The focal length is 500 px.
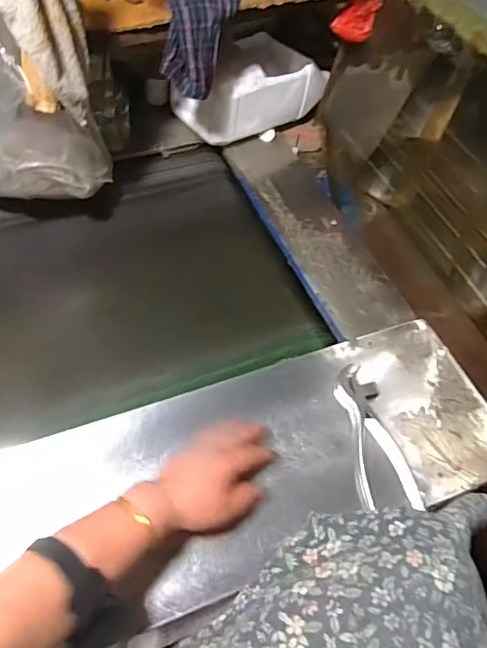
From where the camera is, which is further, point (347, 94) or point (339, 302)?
point (347, 94)

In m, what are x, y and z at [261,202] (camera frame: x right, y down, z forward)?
(0.030, -0.218, 0.870)

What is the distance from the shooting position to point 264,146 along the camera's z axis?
3.175 feet

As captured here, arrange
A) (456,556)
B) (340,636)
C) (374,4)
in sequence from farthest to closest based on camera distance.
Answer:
1. (374,4)
2. (456,556)
3. (340,636)

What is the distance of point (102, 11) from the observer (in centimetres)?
68.5

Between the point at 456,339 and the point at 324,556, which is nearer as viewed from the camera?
the point at 324,556

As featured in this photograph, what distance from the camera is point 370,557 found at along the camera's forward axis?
19.91 inches

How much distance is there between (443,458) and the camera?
26.52 inches

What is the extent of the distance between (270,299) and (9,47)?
558 millimetres

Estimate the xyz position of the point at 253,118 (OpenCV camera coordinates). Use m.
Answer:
(0.018, -0.384, 0.891)

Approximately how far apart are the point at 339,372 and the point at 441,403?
0.137m

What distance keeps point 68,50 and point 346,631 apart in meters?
0.656

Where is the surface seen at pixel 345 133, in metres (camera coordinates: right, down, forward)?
(0.204, -0.389, 0.998)

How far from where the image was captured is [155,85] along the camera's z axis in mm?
942

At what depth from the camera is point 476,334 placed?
857mm

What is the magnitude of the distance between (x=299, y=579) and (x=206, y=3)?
72.3cm

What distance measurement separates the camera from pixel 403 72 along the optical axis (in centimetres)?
75.7

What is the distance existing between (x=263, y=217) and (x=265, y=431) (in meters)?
0.392

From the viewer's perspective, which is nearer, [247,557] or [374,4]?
[247,557]

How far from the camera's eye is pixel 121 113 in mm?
824

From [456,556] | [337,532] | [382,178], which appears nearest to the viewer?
[456,556]

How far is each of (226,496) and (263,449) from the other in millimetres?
99

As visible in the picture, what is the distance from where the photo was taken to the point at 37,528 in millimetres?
559
